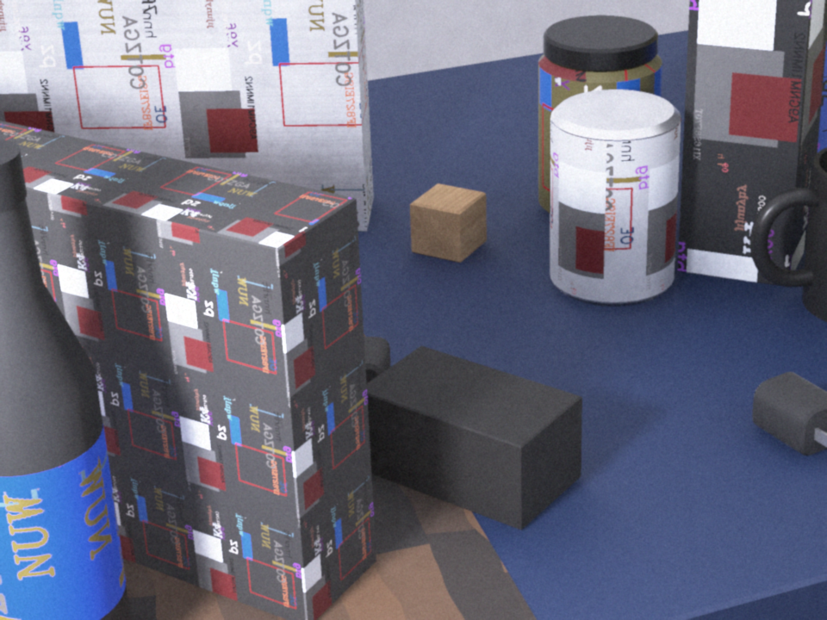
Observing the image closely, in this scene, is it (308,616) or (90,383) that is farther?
(308,616)

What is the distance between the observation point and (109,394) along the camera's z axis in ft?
2.314

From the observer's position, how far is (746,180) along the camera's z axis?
0.950 m

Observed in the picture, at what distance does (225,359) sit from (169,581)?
132mm

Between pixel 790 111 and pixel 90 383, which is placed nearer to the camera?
pixel 90 383

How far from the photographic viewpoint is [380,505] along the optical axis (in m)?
0.782

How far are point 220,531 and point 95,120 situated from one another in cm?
41.2

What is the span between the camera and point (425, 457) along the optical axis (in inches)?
30.60

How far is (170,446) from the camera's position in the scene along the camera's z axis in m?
0.698

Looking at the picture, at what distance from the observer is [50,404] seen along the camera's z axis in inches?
23.52

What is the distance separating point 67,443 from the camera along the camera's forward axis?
0.607 metres

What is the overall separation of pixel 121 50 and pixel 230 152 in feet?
0.304

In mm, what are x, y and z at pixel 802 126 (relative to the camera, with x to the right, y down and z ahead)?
(221, -105, 930)

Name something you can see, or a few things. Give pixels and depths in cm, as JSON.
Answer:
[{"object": "can", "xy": [613, 196], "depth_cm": 91.9}, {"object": "cube", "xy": [448, 222], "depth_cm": 100.4}]

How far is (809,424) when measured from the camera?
0.795 meters

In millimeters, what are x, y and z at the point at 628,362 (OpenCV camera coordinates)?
(118, 29, 897)

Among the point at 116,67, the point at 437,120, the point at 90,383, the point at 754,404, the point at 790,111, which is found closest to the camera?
the point at 90,383

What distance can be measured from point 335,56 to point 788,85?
276mm
